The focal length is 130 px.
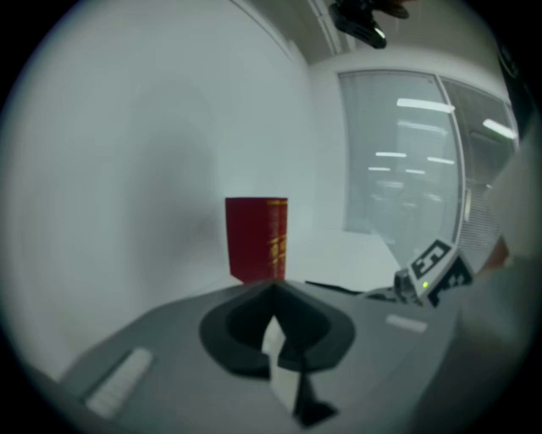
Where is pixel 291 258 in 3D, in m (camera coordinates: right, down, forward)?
(0.087, 0.186, 0.548)

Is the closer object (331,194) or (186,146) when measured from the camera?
(186,146)

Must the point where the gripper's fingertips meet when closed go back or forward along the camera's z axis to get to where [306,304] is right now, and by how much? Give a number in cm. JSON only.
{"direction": "back", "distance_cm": 4.5}

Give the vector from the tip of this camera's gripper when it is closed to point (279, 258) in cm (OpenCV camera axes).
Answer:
(1.2, 6.2, 23.9)

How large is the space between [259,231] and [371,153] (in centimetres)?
115.5

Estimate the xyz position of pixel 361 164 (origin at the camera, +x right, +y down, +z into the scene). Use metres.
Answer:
(0.745, -0.438, 0.899)

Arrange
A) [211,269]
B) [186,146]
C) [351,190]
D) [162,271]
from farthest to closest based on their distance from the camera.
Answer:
[351,190], [211,269], [186,146], [162,271]

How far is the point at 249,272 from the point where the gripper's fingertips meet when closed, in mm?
283

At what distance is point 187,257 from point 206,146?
307 mm

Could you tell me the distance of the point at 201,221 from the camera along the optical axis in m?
0.327

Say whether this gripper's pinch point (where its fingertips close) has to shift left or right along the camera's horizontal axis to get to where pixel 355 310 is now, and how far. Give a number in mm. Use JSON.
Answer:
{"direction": "right", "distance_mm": 33}

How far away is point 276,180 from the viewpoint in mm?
594

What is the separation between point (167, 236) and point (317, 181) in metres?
1.130

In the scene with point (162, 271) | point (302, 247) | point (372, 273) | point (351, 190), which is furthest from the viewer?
point (351, 190)

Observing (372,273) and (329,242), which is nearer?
(372,273)

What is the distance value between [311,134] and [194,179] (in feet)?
3.288

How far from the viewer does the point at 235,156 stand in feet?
1.289

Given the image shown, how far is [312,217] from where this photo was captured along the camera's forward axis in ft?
3.628

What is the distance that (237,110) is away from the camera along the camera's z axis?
36.1 centimetres

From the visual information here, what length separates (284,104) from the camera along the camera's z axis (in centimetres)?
57.8

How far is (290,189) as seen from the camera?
2.321 feet

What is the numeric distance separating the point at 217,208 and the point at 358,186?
108.3 cm

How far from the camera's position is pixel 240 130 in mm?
390

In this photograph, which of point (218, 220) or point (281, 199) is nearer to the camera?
point (281, 199)

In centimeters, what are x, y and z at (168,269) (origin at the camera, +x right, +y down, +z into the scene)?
(-25.7, 12.9, 25.2)

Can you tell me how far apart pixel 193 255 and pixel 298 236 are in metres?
0.672

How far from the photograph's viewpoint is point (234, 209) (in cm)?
35.7
